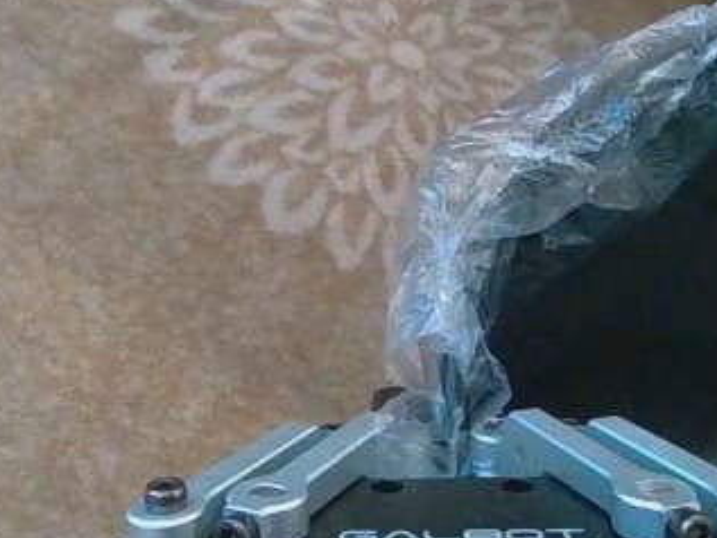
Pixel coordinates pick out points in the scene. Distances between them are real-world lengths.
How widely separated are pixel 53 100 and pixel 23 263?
12.1cm

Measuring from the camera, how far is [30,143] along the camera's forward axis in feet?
1.796

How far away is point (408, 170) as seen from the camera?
65.8 centimetres

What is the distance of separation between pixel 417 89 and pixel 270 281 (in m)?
0.231

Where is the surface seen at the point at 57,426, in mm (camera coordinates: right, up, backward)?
(-153, -80, -470)

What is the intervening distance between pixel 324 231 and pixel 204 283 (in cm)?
9.4

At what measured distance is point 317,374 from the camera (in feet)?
1.781

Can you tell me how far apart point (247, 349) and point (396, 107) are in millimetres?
248

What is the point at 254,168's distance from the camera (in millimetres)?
603

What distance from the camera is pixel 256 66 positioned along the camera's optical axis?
2.139ft

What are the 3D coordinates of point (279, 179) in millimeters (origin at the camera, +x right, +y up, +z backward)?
(-53, 61, -607)

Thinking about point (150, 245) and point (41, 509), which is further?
point (150, 245)

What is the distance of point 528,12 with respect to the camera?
819 mm

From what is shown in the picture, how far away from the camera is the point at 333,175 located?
0.627 meters

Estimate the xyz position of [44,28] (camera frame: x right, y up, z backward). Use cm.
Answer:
(-21.0, 16.2, -59.5)

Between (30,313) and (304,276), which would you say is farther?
(304,276)

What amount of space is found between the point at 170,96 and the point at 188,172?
6.4 cm

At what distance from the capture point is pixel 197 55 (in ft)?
2.085

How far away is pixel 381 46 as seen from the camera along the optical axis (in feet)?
2.348

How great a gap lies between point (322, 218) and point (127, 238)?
13.1cm
